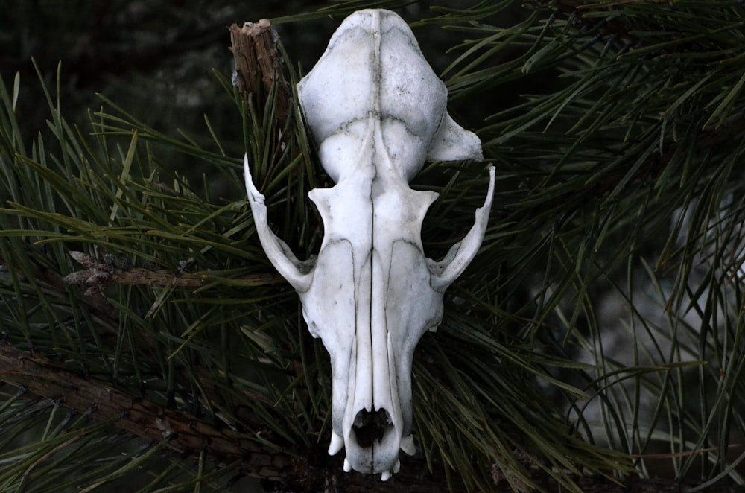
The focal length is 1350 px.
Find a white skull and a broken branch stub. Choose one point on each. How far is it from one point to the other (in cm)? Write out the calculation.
White skull: pixel (375, 229), depth ~ 41.1 cm
Broken branch stub: pixel (259, 62), depth ~ 44.1 cm
Gap in the image plane ~ 6.6 cm
Depth gap = 44.1 - 41.1 = 3.0 cm
Distance = sqrt(gap in the image plane**2 + depth gap**2) = sqrt(6.6**2 + 3.0**2) = 7.2 cm
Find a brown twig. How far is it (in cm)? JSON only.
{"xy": [140, 275], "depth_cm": 42.2}
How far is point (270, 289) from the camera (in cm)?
45.8
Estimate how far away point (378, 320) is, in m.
0.404
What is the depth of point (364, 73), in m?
0.436
